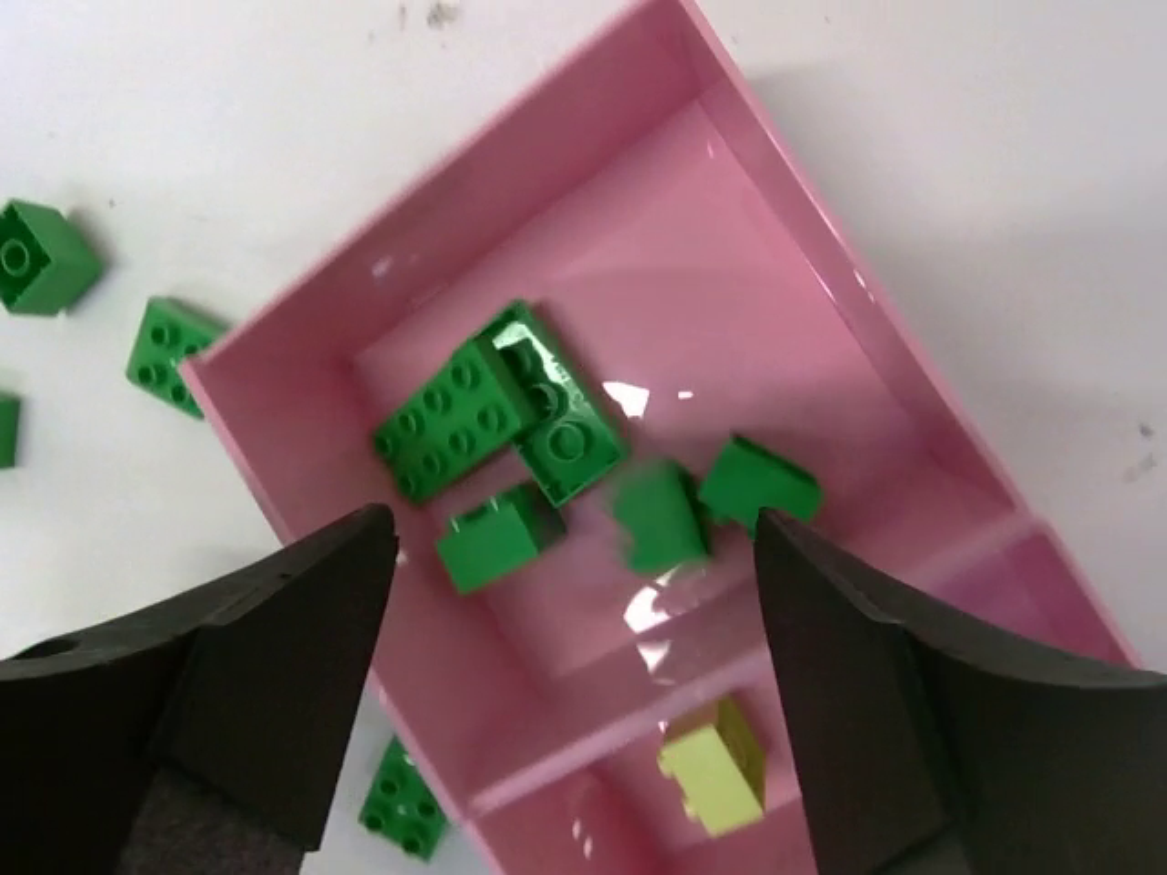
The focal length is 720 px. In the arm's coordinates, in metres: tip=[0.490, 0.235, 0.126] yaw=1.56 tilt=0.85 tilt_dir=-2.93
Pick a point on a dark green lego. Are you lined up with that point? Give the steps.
Dark green lego: pixel (50, 265)
Where the gripper would land if lowered vertically: (642, 483)
Error right in the image ≈ -0.228 m
Error up in the image ≈ 0.077 m
Image right, in the arm's axes = (cos(yaw), sin(yaw)) = (cos(1.56), sin(1.56)) = (0.011, 1.000)
Image up, in the arm's axes = (-sin(yaw), cos(yaw)) = (-1.000, 0.011)
Move = error right × image right + error up × image up = -0.228 × (0.011, 1.000) + 0.077 × (-1.000, 0.011) = (-0.080, -0.227) m
Target = tip + move = (0.490, 0.235) + (-0.080, -0.227) = (0.410, 0.008) m
Distance to move = √((-0.080)² + (-0.227)²) = 0.241 m
Lined up (within 0.02 m)? 0.241 ≥ 0.02, so no
